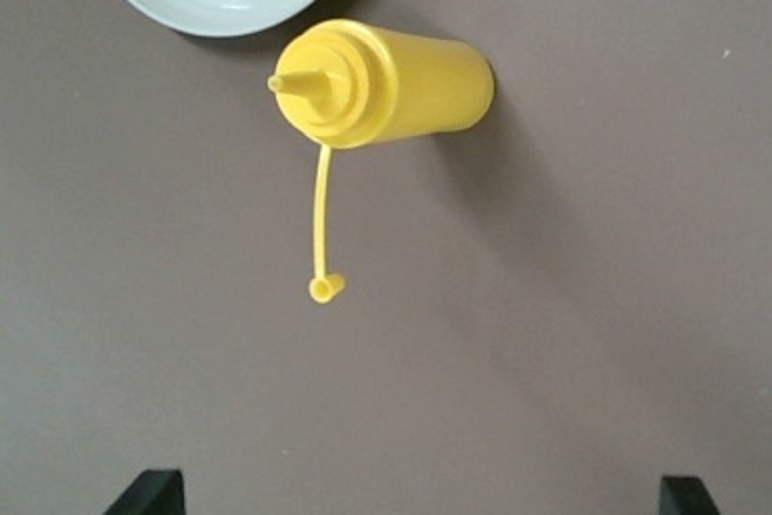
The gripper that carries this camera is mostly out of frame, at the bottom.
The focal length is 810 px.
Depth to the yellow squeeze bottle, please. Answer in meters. 0.282
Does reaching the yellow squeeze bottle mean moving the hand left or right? left
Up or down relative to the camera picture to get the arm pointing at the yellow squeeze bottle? up
